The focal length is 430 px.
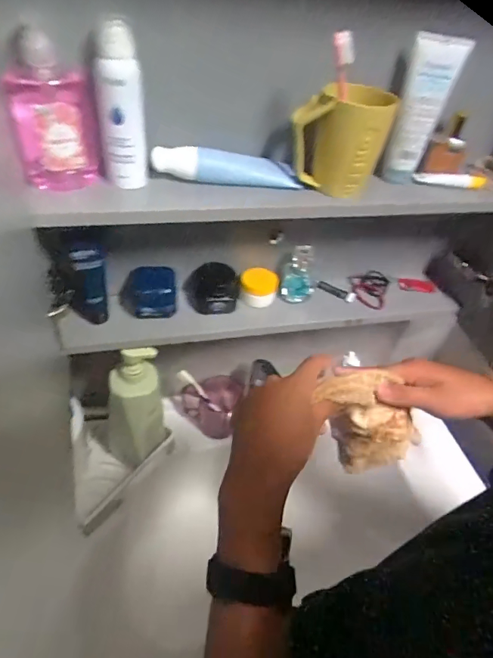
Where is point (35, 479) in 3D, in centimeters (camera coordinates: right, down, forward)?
(-34.0, 24.4, 68.8)

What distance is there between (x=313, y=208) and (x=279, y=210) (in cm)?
4.2

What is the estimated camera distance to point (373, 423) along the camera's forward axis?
0.46 m

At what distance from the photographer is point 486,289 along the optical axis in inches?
25.27

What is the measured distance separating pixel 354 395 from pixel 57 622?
0.53 m

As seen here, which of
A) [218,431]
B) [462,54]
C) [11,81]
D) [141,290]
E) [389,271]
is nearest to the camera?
[11,81]

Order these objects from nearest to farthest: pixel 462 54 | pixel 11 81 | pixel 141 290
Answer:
pixel 11 81 → pixel 462 54 → pixel 141 290

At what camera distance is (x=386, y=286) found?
0.73 metres

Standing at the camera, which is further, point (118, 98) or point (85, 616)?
point (85, 616)

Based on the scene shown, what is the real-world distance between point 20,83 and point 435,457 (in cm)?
81.3

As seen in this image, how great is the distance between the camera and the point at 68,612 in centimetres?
60.5

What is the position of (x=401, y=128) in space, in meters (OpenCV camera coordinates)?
(0.188, -0.242, 0.516)

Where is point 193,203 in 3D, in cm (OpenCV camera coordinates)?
(-6.2, -14.4, 49.1)

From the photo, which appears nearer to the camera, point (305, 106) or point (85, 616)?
point (305, 106)

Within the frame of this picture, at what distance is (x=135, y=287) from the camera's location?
1.941ft

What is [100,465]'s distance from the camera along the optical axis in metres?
0.78

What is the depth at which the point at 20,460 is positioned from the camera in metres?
0.67

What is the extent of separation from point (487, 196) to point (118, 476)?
729mm

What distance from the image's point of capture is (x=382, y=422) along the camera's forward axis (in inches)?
18.00

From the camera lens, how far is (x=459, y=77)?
1.603 feet

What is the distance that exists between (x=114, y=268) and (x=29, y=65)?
0.913ft

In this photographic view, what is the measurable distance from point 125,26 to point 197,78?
0.08 meters

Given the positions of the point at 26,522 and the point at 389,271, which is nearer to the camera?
the point at 26,522
